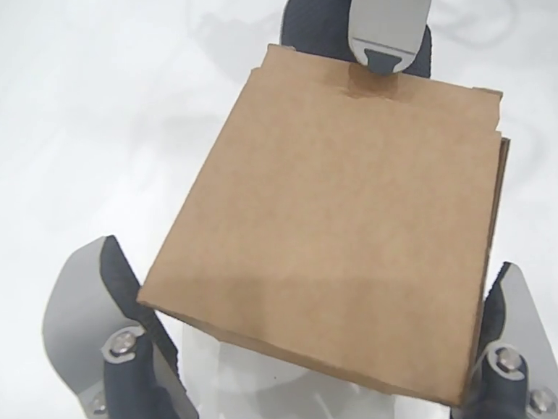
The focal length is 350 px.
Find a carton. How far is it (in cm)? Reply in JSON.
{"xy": [344, 223], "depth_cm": 9.1}
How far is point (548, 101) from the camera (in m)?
0.215
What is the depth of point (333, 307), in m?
0.082
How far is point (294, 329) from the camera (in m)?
0.080
